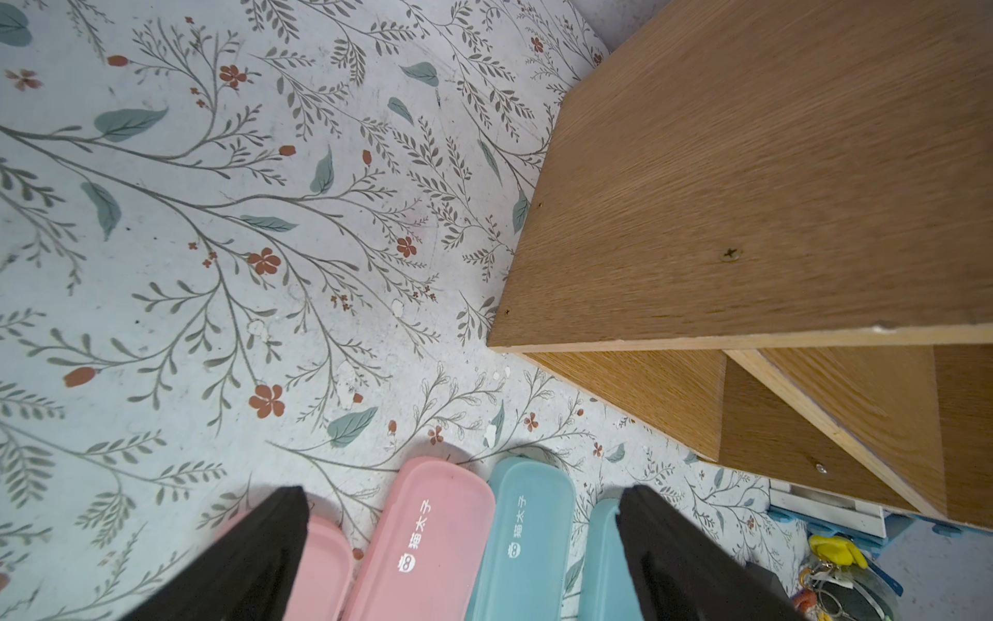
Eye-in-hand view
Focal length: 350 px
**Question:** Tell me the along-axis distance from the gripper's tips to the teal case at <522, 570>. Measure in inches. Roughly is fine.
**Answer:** 3

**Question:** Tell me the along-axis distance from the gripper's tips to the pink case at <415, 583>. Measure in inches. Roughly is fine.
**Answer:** 2

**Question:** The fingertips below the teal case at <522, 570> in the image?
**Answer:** no

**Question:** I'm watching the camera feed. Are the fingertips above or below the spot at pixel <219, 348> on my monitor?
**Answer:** below

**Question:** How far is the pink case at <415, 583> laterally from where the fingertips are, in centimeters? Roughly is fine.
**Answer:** 3 left

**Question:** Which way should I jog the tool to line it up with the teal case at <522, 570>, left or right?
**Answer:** right

